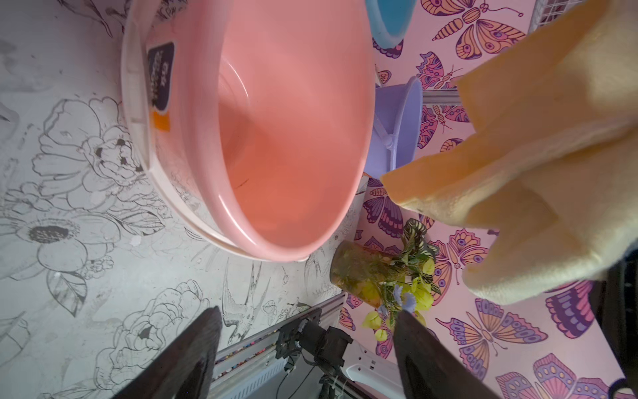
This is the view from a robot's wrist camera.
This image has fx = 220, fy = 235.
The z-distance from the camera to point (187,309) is 0.311 metres.
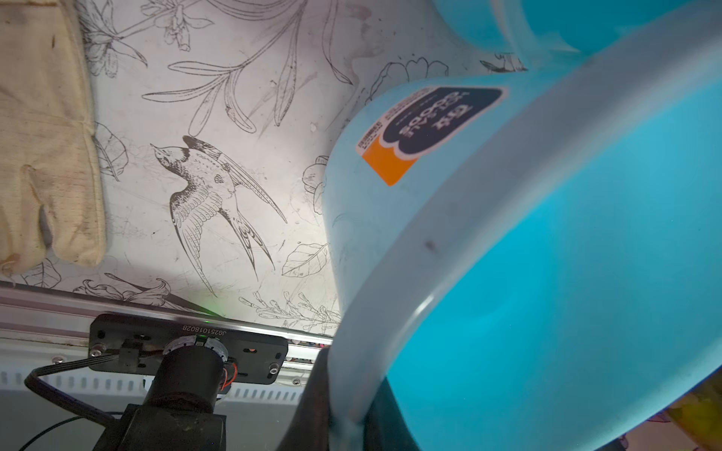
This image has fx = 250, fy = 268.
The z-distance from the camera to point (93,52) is 0.174 metres.
